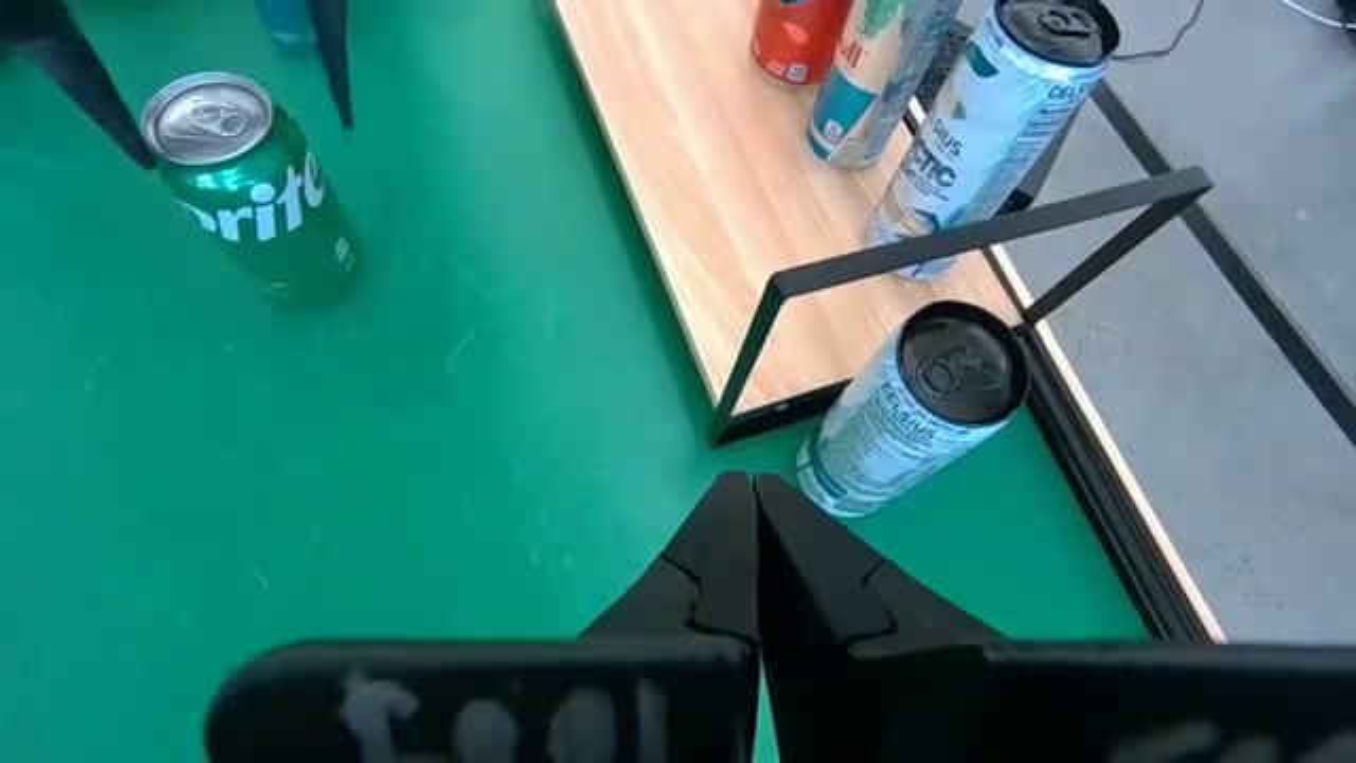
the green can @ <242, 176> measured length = 5 inches
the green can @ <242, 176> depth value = 12 inches
